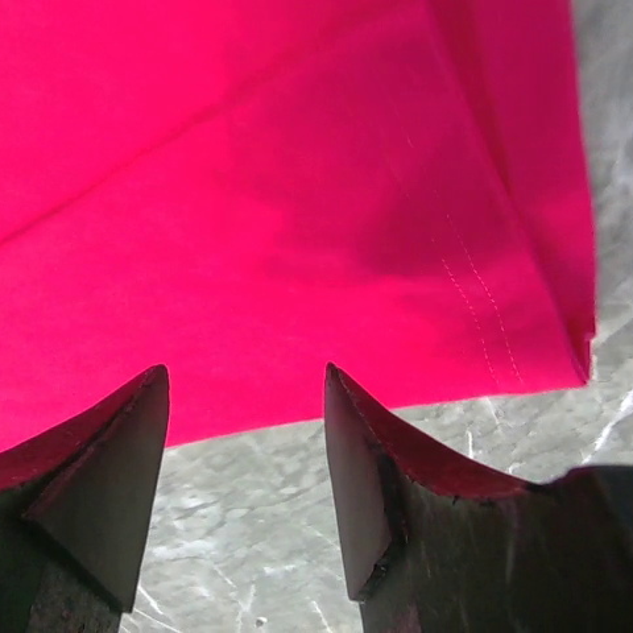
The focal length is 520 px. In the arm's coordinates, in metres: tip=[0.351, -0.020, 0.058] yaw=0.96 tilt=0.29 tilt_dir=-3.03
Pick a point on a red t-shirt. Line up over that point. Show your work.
Red t-shirt: at (201, 198)
Going straight down, the gripper lands at: (269, 299)
Gap right in the picture ≈ -0.021 m
Gap up in the picture ≈ 0.037 m
Picture right, in the arm's axes = (cos(yaw), sin(yaw)) = (cos(0.96), sin(0.96)) = (0.574, 0.819)
Picture up, in the arm's axes = (-sin(yaw), cos(yaw)) = (-0.819, 0.574)
Move = gap right × picture right + gap up × picture up = -0.021 × (0.574, 0.819) + 0.037 × (-0.819, 0.574) = (-0.042, 0.004) m
New position = tip + move = (0.351, -0.020) + (-0.042, 0.004) = (0.309, -0.016) m
Length of the move = √((-0.042)² + 0.004²) = 0.042 m
Lined up before moving (within 0.02 m)? 0.042 ≥ 0.02, so no
